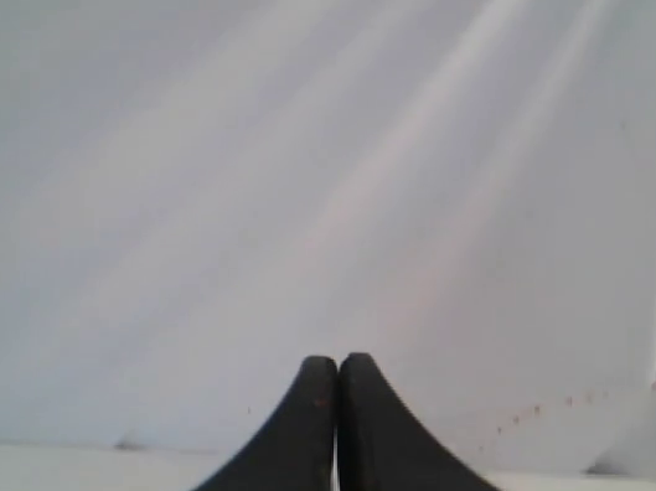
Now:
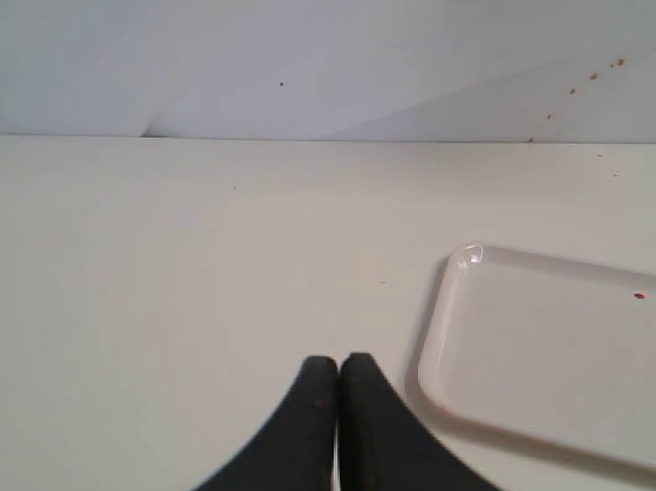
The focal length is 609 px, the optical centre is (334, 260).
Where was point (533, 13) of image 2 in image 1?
[462, 368]
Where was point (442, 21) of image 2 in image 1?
[389, 370]
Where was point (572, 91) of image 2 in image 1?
[499, 429]
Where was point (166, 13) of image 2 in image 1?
[162, 349]
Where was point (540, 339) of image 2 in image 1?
out of view
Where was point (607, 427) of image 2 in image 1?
out of view
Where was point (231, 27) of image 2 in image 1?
[214, 363]
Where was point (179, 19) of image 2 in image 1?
[171, 354]
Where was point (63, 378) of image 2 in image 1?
out of view
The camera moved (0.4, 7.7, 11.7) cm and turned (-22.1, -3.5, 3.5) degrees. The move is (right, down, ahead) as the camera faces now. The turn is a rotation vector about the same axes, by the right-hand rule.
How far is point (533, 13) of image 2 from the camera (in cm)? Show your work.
Same point in image 1: (462, 368)
Lens distortion: small
Corrected for the turn = (462, 368) rotated by (22.1, 3.5, -3.5) degrees = (502, 120)
Disparity in y = 120 - 13 = 107 px
Pixels from centre = 120 - 260 = -140 px
Depth = (focal length * move down - pixels from centre * move ahead) / disparity = (609 * 7.7 - (-140) * 11.7) / 107 = (4689.3 - (-1638)) / 107 = 6327.3 / 107 = 59.1 cm
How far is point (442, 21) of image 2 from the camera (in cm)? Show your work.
Same point in image 1: (389, 370)
Lens distortion: small
Corrected for the turn = (389, 370) rotated by (22.1, 3.5, -3.5) degrees = (427, 127)
Disparity in y = 127 - 21 = 106 px
Pixels from centre = 127 - 260 = -133 px
Depth = (focal length * move down - pixels from centre * move ahead) / disparity = (609 * 7.7 - (-133) * 11.7) / 106 = (4689.3 - (-1556.1)) / 106 = 6245.4 / 106 = 58.9 cm
